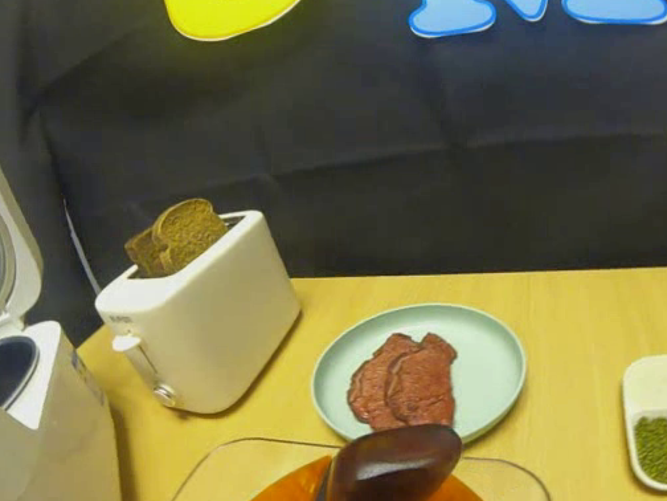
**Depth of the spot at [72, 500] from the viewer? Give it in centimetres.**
19.9 centimetres

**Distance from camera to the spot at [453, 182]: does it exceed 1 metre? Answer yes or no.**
no

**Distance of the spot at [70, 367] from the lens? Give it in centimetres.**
30.3 centimetres

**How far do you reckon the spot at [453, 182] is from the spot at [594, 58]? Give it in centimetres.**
25.5 centimetres

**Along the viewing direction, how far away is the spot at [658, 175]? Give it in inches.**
15.5 inches

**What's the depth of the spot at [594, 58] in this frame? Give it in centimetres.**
37.3 centimetres

